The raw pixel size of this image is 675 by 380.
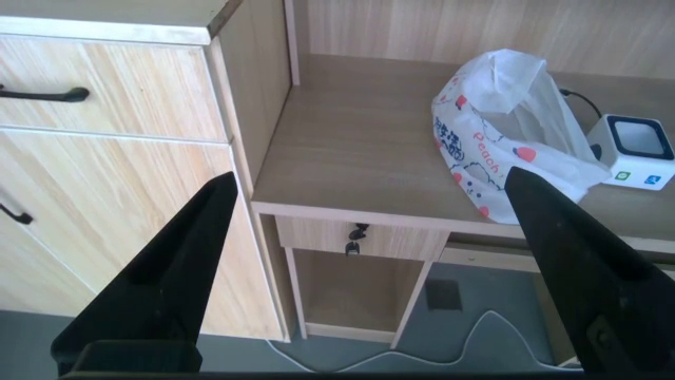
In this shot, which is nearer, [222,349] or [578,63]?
[578,63]

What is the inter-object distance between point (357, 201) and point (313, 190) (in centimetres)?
6.7

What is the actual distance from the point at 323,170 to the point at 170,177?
222 mm

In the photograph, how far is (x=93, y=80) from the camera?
0.376 metres

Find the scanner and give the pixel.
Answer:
(633, 148)

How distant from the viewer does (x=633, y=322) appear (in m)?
0.074

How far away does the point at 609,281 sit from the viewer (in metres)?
0.080

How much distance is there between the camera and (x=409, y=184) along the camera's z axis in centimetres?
53.7

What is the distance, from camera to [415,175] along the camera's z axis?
0.548 meters

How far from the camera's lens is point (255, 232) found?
22.48 inches

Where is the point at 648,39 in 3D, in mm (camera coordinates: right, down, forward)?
(611, -320, 687)

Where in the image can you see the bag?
(506, 126)

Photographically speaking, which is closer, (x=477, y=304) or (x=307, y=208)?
(x=307, y=208)

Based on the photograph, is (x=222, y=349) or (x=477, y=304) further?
(x=477, y=304)

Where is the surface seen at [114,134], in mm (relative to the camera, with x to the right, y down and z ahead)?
(-281, -83, 432)

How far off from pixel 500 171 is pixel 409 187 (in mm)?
128

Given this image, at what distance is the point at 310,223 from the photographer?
543 millimetres

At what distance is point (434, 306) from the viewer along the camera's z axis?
3.547ft

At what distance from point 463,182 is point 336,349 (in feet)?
2.301
